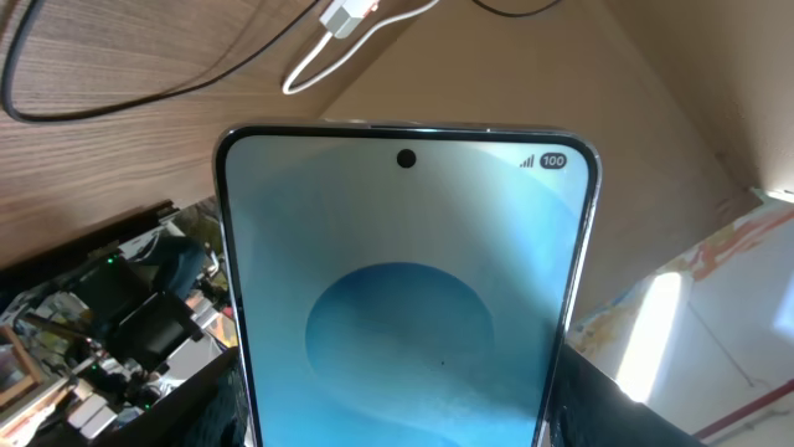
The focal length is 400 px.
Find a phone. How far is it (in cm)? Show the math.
Pixel: (406, 230)
Opposite edges: (230, 285), (576, 285)
Apparent span = 576 - 230 = 346 px
True span ~ 7.5 cm
Distance from the camera = focal length * true span / apparent span = 400 * 7.5 / 346 = 8.7 cm
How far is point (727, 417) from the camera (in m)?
2.14
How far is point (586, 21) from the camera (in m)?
0.77
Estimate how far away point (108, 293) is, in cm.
44.1
